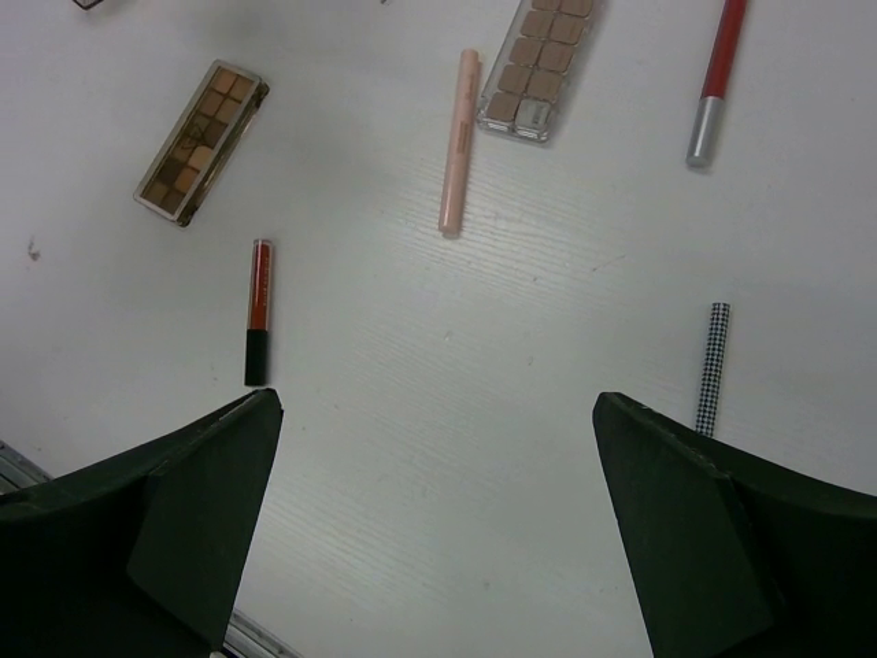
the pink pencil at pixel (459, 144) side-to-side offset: 15 millimeters right
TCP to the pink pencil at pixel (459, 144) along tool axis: 242 millimeters
